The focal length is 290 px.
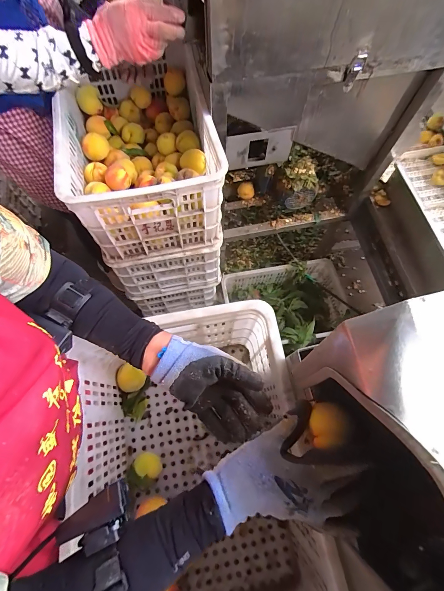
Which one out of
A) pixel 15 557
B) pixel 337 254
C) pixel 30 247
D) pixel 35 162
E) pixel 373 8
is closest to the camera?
pixel 15 557

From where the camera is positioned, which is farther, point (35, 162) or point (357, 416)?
point (35, 162)

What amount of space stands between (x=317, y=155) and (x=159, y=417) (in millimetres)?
1237

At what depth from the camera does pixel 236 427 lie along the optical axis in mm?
408

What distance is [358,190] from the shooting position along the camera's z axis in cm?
113.0

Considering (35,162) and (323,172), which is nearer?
(35,162)

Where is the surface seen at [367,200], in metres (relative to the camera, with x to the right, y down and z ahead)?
(0.593, -0.389, 1.184)

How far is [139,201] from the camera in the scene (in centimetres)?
61.2

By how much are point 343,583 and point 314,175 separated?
1.119m

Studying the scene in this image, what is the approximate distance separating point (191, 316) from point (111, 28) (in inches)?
19.66

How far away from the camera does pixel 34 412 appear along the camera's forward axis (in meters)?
0.243

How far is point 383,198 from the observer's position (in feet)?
3.873

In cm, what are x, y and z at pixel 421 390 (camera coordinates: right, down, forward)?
(12.5, 6.0, 18.2)

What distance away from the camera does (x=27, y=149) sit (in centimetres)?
72.7

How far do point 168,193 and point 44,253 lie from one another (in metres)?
0.334

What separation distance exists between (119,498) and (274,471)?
0.160 meters

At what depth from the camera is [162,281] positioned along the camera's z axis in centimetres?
102.0

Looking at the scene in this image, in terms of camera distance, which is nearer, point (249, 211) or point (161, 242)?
point (161, 242)

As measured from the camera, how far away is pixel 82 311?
1.226 ft

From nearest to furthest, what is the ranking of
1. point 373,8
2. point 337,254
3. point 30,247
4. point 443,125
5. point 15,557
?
point 15,557
point 30,247
point 373,8
point 443,125
point 337,254

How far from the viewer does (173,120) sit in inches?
34.76

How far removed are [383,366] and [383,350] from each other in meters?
0.010

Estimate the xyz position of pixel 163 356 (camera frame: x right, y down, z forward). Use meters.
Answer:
(-0.075, 0.078, 0.370)
